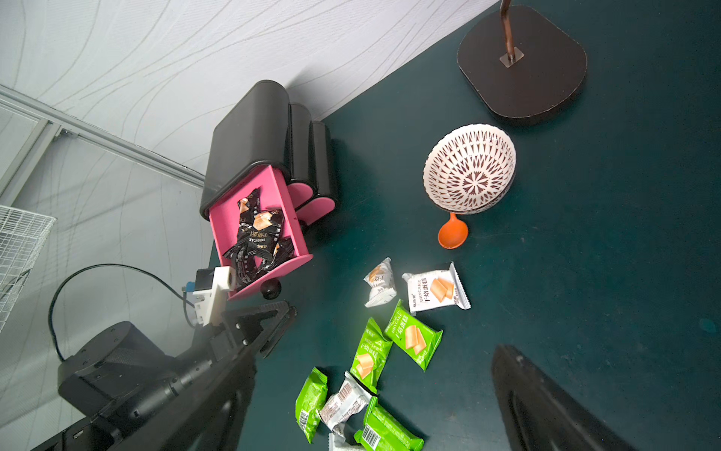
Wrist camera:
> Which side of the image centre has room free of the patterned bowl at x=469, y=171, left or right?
left
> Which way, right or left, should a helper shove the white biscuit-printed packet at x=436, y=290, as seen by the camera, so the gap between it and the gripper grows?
right
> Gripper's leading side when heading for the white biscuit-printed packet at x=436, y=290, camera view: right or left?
right
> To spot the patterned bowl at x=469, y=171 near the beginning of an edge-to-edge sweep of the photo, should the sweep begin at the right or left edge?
right
